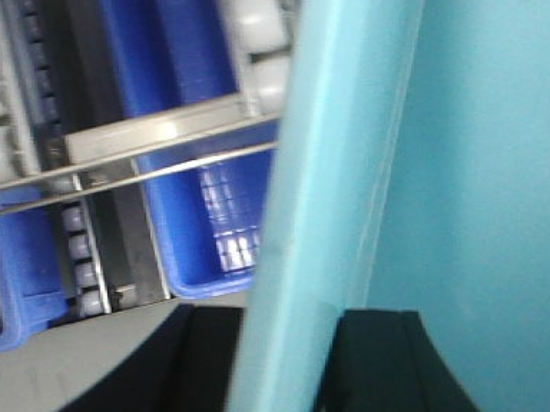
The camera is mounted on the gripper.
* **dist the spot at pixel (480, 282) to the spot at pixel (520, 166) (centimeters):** 3.0
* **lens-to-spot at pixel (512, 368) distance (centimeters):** 17.3
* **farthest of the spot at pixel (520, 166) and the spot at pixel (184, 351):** spot at pixel (520, 166)
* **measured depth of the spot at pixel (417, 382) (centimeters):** 9.5
